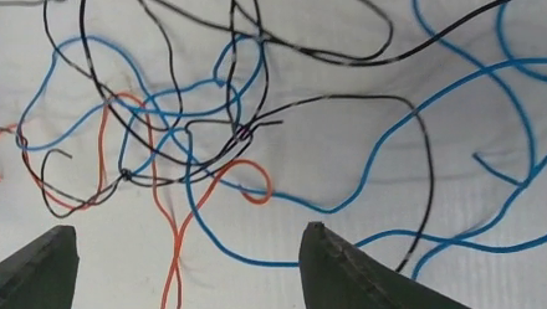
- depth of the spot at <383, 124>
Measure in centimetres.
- 22.9 cm
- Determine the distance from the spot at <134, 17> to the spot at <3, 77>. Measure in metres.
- 0.112 m
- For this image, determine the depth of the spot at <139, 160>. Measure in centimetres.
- 28.5 cm
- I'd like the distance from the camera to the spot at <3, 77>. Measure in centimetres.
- 31.3 cm
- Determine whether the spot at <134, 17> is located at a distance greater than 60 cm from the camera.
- No
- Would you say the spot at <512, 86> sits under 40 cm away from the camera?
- Yes
